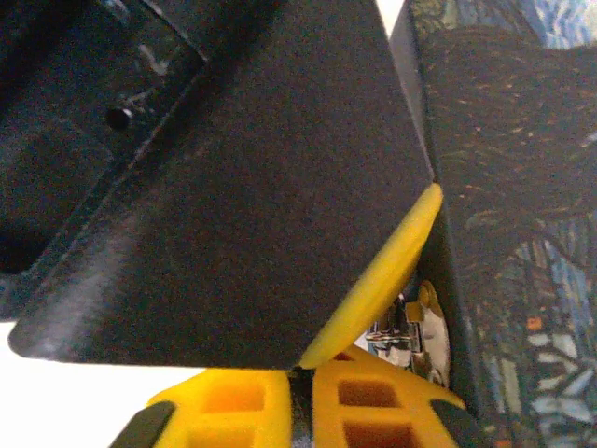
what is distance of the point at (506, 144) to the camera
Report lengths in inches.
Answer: about 3.0 inches
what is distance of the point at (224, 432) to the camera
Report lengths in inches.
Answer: about 2.4 inches
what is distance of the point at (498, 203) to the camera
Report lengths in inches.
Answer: about 2.9 inches
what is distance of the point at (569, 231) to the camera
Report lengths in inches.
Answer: about 2.8 inches
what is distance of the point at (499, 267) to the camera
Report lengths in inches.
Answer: about 2.7 inches
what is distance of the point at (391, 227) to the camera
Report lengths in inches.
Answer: about 2.7 inches
